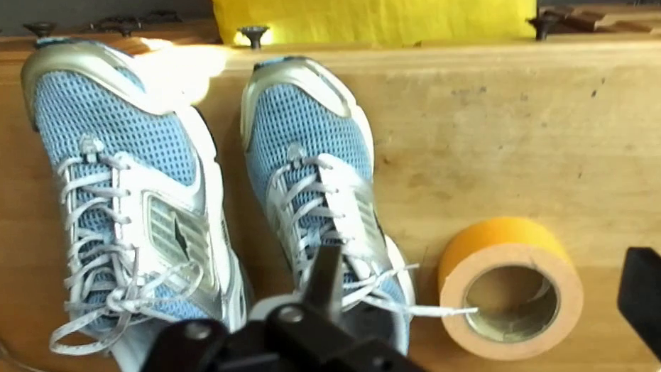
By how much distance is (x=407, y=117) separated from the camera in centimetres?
42.1

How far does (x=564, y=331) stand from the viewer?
1.380ft

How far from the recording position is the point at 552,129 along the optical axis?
40.8cm

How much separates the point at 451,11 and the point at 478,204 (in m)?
0.269

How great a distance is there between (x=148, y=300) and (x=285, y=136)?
142 mm

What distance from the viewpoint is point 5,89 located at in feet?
1.513

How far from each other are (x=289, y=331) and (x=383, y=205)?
0.349 m

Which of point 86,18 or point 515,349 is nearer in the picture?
point 515,349

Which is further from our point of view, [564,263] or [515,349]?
[515,349]

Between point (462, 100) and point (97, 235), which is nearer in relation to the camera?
point (97, 235)

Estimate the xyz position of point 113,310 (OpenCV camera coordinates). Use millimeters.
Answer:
(-129, 75, 324)

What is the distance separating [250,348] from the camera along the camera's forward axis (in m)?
0.113

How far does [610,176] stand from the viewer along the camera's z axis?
414 mm

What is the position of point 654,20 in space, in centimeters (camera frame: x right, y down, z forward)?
(40.0, -20.5, 61.9)

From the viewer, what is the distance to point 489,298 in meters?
0.473

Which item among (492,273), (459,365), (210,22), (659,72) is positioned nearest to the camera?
(659,72)

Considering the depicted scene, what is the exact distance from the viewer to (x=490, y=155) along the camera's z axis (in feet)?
1.388

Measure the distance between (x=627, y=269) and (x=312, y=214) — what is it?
0.806ft

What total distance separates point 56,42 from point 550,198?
1.242 feet

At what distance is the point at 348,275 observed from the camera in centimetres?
36.2

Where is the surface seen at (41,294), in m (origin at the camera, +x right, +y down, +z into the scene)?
(-0.283, 0.108, 0.540)

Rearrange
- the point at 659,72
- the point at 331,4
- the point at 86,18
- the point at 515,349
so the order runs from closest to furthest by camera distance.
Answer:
1. the point at 659,72
2. the point at 515,349
3. the point at 331,4
4. the point at 86,18

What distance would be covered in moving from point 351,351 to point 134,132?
29.9cm
